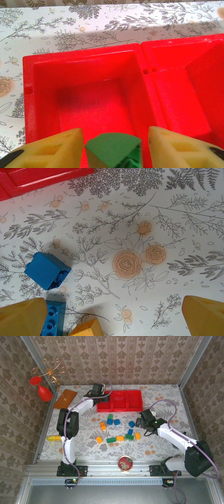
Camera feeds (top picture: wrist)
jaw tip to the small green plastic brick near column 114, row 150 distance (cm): 1.5
